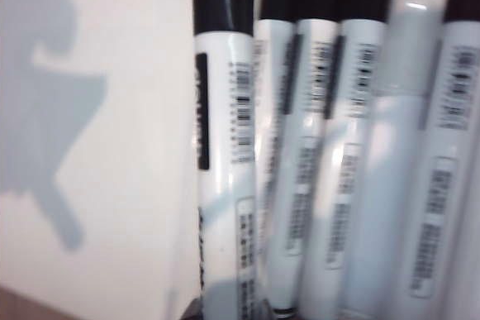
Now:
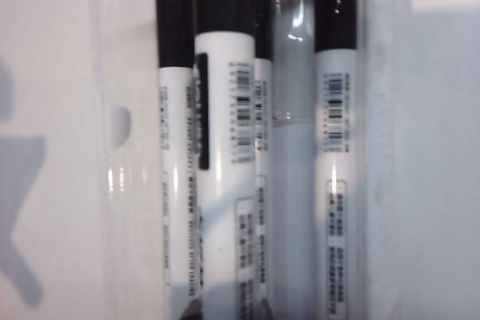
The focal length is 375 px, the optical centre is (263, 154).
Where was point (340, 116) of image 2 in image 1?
[465, 91]
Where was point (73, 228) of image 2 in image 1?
[129, 175]
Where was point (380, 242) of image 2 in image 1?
[479, 225]
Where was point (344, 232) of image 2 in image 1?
[447, 211]
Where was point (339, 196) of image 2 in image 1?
[446, 174]
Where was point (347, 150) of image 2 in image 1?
[466, 128]
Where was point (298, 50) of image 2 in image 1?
[414, 19]
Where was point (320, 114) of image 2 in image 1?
[439, 87]
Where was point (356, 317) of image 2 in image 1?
[442, 295]
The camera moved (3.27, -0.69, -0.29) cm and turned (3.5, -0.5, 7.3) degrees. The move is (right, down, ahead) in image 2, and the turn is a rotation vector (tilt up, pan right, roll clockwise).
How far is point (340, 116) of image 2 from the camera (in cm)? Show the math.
In image 1: (465, 91)
Lens distortion: small
With the camera's turn undone = (465, 91) rotated by (-3.5, 0.5, -7.3) degrees = (459, 89)
Disparity in x = 459 − 340 = 119 px
Pixels from centre = 459 − 263 = 196 px
Depth = (focal length × move right − pixels from centre × move ahead) / disparity = (375 × 3.27 − 196 × (-0.29)) / 119 = (1226.25 − (-56.84)) / 119 = 1283.09 / 119 = 10.8 cm
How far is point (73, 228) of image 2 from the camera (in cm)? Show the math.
In image 1: (129, 175)
Lens distortion: small
With the camera's turn undone = (129, 175) rotated by (-3.5, 0.5, -7.3) degrees = (137, 215)
Disparity in x = 137 − 73 = 64 px
Pixels from centre = 137 − 263 = -126 px
Depth = (focal length × move right − pixels from centre × move ahead) / disparity = (375 × 3.27 − (-126) × (-0.29)) / 64 = (1226.25 − 36.54) / 64 = 1189.71 / 64 = 18.6 cm
